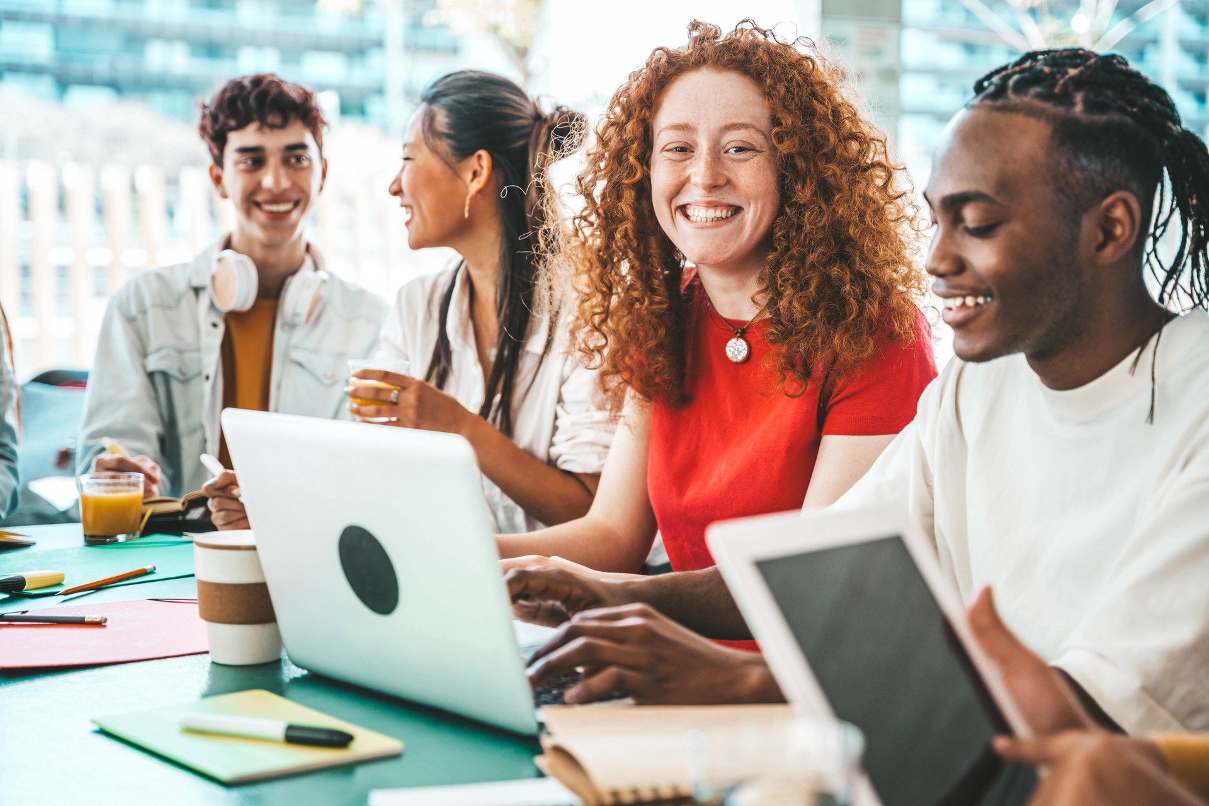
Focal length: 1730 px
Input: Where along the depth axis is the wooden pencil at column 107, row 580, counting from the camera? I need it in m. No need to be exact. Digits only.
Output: 1.8
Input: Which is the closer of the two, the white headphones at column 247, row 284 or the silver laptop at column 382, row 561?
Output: silver laptop
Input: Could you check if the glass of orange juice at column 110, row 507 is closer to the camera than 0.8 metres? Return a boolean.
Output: false
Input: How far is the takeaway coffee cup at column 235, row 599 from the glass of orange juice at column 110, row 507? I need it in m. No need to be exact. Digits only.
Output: 0.6
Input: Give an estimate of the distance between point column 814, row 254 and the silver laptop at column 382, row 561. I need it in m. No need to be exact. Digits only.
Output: 0.7
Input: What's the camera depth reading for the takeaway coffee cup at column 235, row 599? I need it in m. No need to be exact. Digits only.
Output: 1.5
